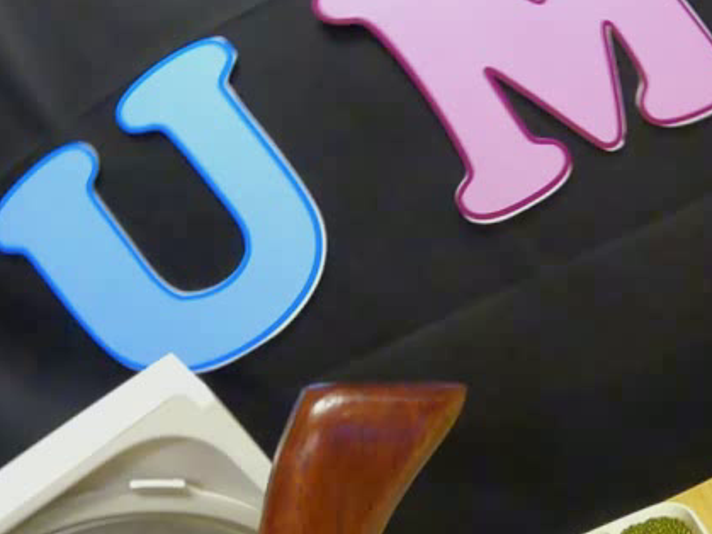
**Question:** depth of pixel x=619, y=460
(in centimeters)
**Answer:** Approximately 52.5 cm

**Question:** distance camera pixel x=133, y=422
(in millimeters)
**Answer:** Approximately 180 mm

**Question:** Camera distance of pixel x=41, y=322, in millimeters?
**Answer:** Approximately 457 mm

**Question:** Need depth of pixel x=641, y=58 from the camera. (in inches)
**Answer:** Approximately 17.3 in

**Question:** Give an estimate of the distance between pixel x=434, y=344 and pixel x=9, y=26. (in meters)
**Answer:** Approximately 0.572 m

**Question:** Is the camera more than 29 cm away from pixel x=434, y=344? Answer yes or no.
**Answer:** Yes

